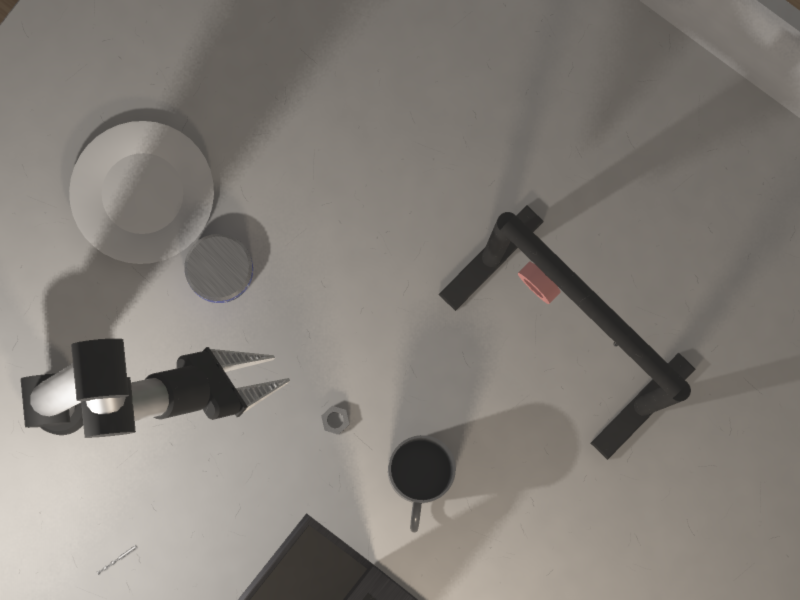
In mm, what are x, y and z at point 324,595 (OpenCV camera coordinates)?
(-92, 361, 2690)

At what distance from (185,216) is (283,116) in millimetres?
179

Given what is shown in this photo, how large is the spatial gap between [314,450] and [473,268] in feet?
0.999

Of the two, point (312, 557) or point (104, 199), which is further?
point (104, 199)

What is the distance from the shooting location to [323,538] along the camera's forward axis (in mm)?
2618

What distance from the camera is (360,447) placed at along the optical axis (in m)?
2.768

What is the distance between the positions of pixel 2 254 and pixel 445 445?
61.6cm

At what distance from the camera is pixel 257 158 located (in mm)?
2804

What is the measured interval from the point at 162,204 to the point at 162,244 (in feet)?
0.172

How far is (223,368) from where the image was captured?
246.8 centimetres

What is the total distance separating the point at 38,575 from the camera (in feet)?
9.009

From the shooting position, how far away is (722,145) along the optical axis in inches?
110.81

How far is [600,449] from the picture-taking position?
9.057 ft

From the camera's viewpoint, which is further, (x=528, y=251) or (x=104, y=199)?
(x=104, y=199)

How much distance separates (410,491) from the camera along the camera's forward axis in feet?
9.054

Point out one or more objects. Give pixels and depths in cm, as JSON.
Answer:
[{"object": "mug", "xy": [421, 472], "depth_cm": 276.2}]

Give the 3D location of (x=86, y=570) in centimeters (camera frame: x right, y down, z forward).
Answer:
(-39.1, 33.8, 274.7)
